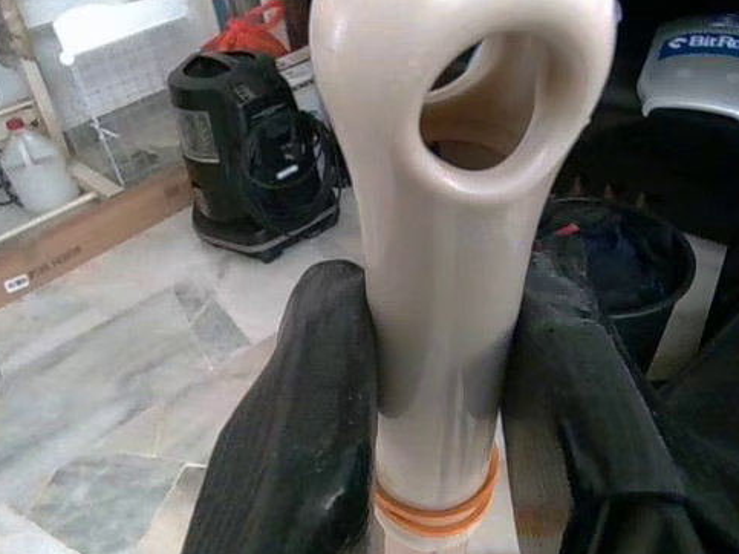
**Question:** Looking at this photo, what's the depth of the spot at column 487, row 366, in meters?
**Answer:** 0.085 meters from the camera.

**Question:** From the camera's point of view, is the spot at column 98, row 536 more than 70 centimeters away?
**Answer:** Yes

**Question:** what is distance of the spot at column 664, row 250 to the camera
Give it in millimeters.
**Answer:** Its depth is about 876 millimeters.

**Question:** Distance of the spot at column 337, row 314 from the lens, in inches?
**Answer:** The spot at column 337, row 314 sits about 3.1 inches away.

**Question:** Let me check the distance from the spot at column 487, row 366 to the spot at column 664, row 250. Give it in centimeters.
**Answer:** Close to 89.1 centimeters.

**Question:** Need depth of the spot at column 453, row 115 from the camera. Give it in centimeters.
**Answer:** The depth is 6.8 centimeters.

